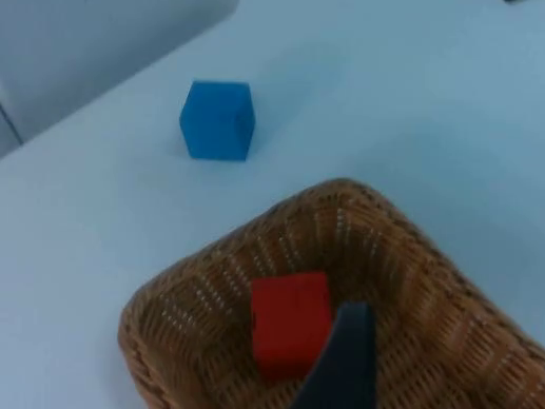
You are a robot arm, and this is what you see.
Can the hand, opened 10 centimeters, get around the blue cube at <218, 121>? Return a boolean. True
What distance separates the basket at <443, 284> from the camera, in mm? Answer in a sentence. Measured from the camera, the basket at <443, 284> is 421 millimeters away.
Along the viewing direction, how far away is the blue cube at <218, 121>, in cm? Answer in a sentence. The blue cube at <218, 121> sits 54.0 centimeters from the camera.
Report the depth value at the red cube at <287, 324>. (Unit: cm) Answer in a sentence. The red cube at <287, 324> is at a depth of 40.2 centimeters.
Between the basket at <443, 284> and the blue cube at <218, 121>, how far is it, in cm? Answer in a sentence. The segment joining the blue cube at <218, 121> and the basket at <443, 284> has a length of 23.6 centimeters.
